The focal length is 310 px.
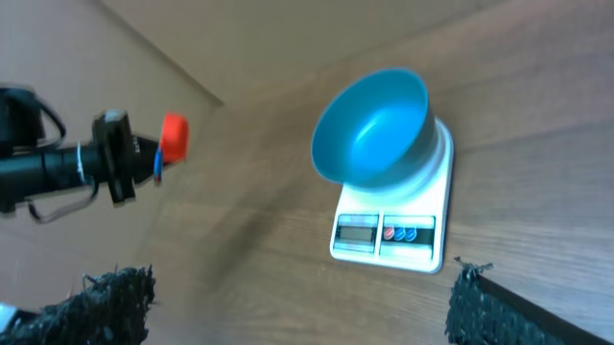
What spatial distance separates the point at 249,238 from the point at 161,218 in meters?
0.46

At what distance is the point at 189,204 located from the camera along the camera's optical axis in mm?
844

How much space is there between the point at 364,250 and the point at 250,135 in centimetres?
50.1

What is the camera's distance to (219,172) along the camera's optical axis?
0.82 meters

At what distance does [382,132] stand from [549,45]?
23.0 centimetres

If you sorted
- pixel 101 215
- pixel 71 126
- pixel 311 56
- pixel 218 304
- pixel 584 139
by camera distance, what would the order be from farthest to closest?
pixel 101 215, pixel 71 126, pixel 311 56, pixel 218 304, pixel 584 139

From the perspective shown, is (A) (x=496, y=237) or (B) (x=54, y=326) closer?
(B) (x=54, y=326)

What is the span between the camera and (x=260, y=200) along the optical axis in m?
0.64

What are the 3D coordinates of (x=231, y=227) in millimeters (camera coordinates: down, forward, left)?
(119, 655, 153)

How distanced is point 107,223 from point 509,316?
99.5 cm

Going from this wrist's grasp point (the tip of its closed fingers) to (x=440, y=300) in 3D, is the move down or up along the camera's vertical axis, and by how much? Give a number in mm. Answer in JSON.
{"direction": "down", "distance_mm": 102}

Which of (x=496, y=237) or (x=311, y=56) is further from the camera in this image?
(x=311, y=56)

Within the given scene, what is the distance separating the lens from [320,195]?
52.7 centimetres

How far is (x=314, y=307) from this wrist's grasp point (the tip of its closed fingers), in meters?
0.36

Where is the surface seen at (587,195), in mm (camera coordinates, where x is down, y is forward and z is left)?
(23, 289, -266)

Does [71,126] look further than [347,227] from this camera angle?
Yes

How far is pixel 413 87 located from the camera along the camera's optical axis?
379 millimetres

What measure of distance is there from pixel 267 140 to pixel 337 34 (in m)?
0.28

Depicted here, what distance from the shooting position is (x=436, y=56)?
0.51 metres

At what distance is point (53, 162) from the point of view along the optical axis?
349mm

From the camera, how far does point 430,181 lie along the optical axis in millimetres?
376

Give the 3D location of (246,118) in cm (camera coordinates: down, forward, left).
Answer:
(-15.0, 88.6, 16.6)

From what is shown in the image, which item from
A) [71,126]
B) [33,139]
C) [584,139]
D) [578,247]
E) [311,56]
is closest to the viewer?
[578,247]

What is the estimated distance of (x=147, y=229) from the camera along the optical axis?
929mm

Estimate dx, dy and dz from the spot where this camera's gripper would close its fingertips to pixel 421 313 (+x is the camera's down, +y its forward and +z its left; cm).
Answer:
(11.9, 23.8, -12.6)

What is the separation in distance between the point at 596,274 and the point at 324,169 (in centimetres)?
28.2

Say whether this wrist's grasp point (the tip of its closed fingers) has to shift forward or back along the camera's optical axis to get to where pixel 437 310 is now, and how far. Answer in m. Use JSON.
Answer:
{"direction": "forward", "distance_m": 0.229}
